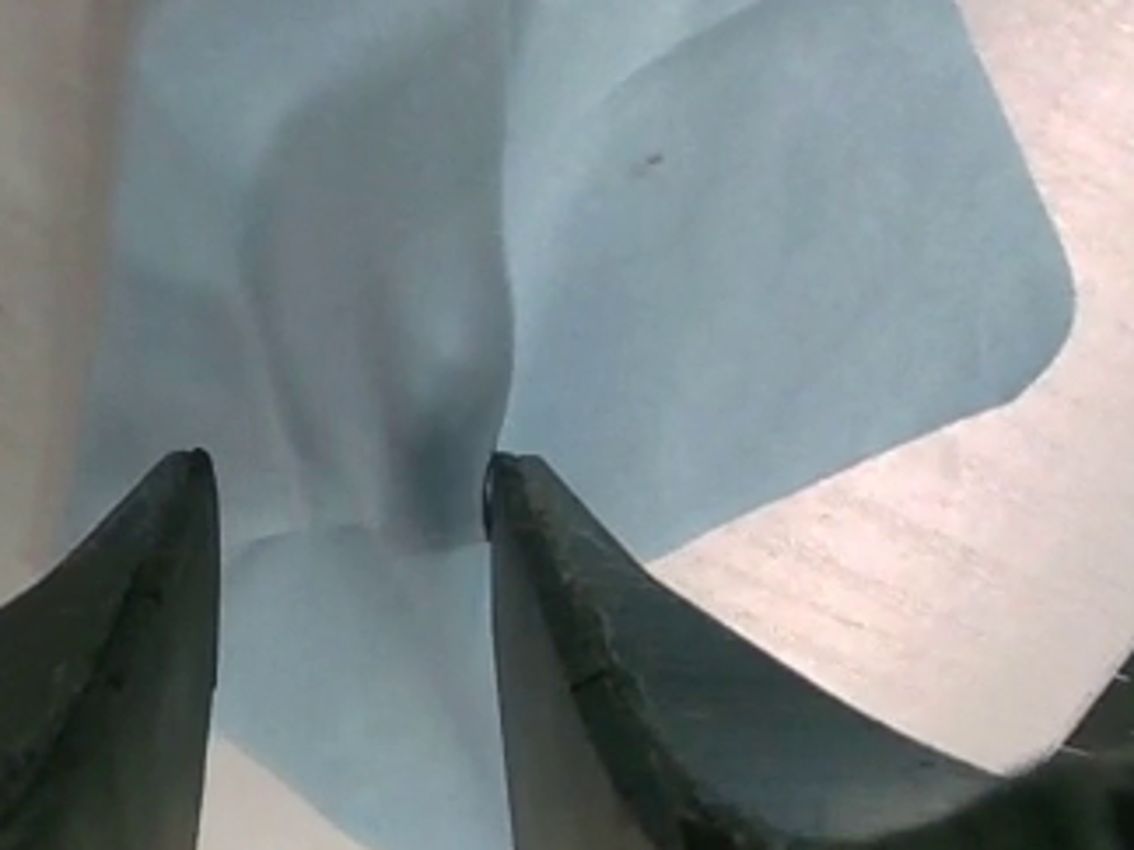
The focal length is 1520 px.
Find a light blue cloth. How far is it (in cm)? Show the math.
Pixel: (572, 197)
Edges: (132, 106), (1050, 234)
Size in the image = sqrt((1050 - 132)^2 + (234 - 106)^2) = 927 px
True size ≈ 9.8 cm
Distance = focal length * true size / size in the image = 1520 * 9.8 / 927 = 16.1 cm
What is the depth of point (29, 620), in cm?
10.0
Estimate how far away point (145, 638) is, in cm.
9.7
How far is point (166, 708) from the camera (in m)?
0.10
